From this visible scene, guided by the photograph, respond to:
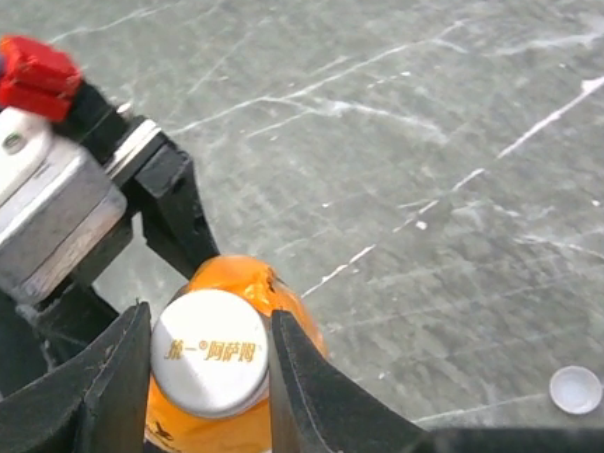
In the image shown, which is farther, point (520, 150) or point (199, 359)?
point (520, 150)

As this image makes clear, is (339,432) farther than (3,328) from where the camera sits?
No

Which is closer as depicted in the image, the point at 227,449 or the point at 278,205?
the point at 227,449

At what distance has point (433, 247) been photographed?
47.7 cm

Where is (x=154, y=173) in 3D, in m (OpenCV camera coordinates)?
(-0.055, -0.020, 0.222)

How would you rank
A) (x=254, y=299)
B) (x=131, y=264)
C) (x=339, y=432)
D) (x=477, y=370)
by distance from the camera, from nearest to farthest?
(x=339, y=432) → (x=254, y=299) → (x=477, y=370) → (x=131, y=264)

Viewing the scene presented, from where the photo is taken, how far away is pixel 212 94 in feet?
1.785

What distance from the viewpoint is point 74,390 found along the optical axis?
0.088 metres

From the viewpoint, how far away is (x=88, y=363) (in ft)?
0.329

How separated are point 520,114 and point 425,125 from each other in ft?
0.231

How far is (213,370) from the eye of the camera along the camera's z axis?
14.6 centimetres

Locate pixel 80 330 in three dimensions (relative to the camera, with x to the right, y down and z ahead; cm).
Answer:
(-8.6, 4.0, 22.6)

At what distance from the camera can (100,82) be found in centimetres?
57.2

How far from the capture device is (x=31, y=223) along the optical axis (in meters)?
0.151

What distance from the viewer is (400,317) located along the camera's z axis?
469mm

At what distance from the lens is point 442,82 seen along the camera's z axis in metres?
0.508

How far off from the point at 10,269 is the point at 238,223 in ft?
1.179

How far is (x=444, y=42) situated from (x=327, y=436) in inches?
19.20

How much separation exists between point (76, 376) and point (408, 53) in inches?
18.58

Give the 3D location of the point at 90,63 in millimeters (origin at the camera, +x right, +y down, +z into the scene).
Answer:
(-207, -159, 579)

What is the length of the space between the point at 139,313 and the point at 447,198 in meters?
0.382

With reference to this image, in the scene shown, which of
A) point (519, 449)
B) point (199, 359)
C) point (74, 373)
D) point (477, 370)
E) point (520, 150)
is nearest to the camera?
point (519, 449)

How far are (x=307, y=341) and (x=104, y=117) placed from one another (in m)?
0.091
